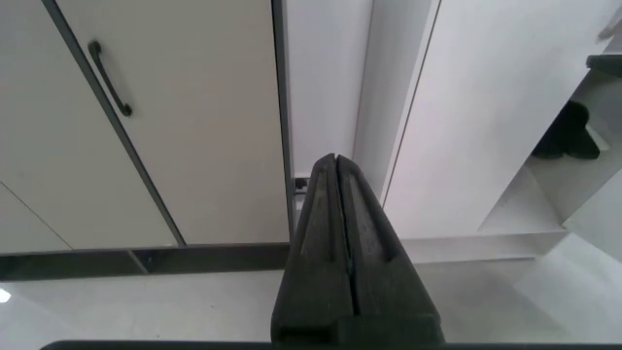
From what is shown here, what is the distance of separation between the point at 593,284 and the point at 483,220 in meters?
0.376

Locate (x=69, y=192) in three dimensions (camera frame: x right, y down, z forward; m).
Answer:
(-0.396, 0.023, 0.515)

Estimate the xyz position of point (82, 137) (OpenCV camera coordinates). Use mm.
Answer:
(-317, -58, 436)

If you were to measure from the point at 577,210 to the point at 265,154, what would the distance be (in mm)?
655

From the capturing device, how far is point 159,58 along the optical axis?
1.193ft

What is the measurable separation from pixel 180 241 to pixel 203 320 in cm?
18.6

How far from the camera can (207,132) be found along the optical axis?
1.458 ft

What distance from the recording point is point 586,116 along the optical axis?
60.0 centimetres

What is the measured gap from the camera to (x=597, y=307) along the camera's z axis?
28.00 inches

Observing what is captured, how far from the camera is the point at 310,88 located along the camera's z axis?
0.681 metres

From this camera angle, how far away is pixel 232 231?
62.5cm

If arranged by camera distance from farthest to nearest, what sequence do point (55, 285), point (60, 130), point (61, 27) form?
point (55, 285), point (60, 130), point (61, 27)

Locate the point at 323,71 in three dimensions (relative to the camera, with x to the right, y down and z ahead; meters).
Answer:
(0.026, -0.222, 0.653)

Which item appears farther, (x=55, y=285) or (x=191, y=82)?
(x=55, y=285)

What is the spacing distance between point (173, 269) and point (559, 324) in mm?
872

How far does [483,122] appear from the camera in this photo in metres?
0.457

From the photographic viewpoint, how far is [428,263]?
77.7 cm

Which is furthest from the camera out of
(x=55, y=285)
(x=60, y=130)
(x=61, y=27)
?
(x=55, y=285)

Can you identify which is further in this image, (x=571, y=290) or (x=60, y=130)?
(x=571, y=290)

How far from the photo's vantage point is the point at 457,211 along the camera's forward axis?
2.015ft

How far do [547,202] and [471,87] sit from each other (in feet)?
1.621

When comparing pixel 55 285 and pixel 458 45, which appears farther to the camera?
pixel 55 285

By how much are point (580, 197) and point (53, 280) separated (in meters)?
1.172
